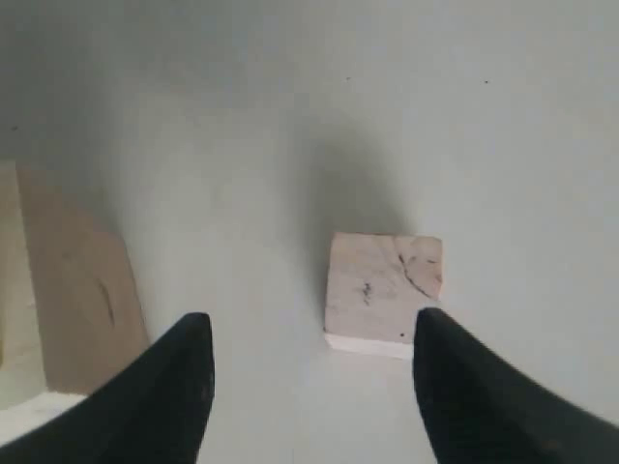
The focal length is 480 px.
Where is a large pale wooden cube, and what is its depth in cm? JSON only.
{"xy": [385, 277], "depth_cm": 17.4}
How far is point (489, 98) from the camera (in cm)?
24.8
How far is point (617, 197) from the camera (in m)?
0.22
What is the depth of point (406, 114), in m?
0.25
